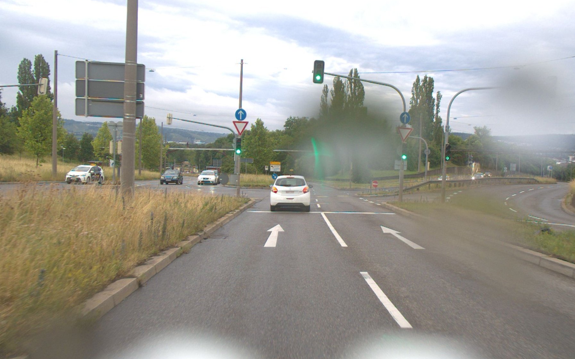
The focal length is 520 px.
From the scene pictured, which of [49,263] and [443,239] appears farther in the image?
[443,239]

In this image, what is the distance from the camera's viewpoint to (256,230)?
47.1 ft

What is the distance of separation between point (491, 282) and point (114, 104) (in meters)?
11.9

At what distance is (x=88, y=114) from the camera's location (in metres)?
15.4

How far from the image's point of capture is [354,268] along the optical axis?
8588 millimetres

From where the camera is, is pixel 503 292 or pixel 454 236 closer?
pixel 503 292

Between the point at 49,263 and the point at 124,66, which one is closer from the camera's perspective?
the point at 49,263

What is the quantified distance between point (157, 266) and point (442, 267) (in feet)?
15.5

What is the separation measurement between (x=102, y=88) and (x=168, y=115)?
3338cm

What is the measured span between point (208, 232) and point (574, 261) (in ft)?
26.5

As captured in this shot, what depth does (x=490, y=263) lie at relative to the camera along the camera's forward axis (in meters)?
9.32

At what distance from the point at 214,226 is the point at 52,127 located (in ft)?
145

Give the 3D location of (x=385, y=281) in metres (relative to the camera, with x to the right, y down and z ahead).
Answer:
(1.44, 1.43, 7.58)

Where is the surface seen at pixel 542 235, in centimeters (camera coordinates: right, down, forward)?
(573, 121, 1153)

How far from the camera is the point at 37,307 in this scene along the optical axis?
4.59 m

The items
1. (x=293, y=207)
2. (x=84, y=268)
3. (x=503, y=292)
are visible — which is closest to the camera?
(x=84, y=268)

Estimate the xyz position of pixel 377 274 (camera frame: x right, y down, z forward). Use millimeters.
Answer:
(1417, 1419, 8108)

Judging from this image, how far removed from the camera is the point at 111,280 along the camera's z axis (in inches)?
258

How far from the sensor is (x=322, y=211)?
69.7 ft

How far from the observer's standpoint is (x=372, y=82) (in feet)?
84.7

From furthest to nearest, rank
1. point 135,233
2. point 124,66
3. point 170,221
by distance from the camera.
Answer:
point 124,66, point 170,221, point 135,233

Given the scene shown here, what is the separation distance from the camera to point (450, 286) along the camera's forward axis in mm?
7255

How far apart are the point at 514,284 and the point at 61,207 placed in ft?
30.7
